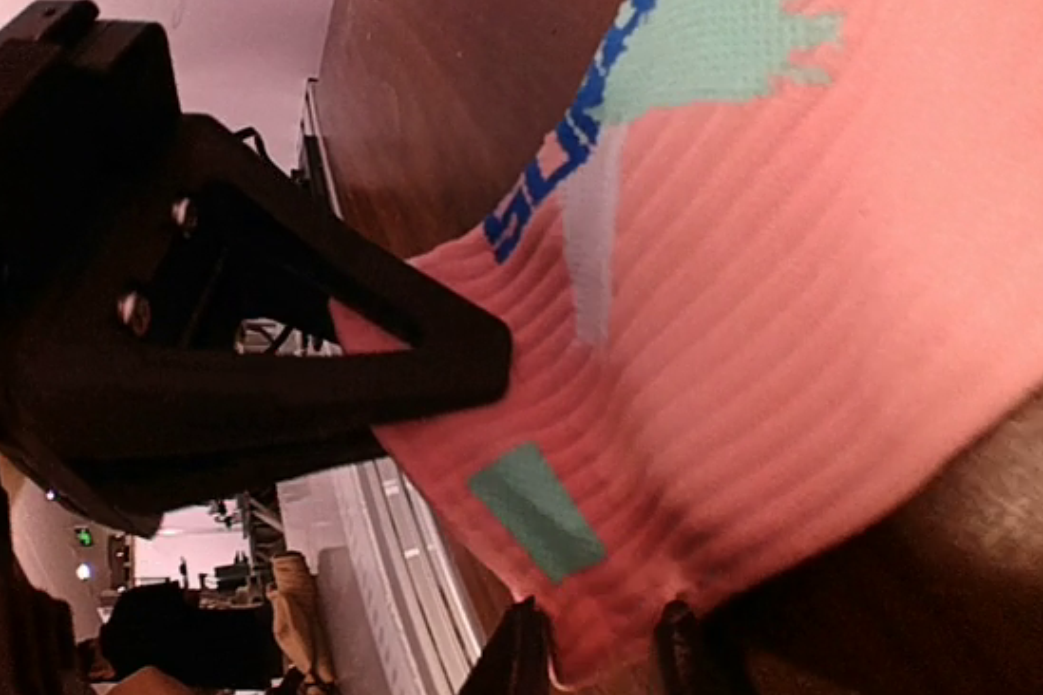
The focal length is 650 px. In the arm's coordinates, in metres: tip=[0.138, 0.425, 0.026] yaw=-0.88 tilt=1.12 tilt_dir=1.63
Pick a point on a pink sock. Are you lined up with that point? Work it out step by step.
Pink sock: pixel (825, 251)
Spot straight below the gripper: (597, 629)
Error right in the picture ≈ 0.041 m
Error up in the picture ≈ 0.054 m
Picture right, in the arm's axes = (cos(yaw), sin(yaw)) = (cos(-0.88), sin(-0.88)) = (0.637, -0.771)
Picture up, in the arm's axes = (-sin(yaw), cos(yaw)) = (0.771, 0.637)
Move = error right × picture right + error up × picture up = 0.041 × (0.637, -0.771) + 0.054 × (0.771, 0.637) = (0.068, 0.003) m
Target = tip + move = (0.138, 0.425) + (0.068, 0.003) = (0.206, 0.428) m
Length of the move = √(0.068² + 0.003²) = 0.068 m
Lined up (within 0.02 m)? 0.068 ≥ 0.02, so no
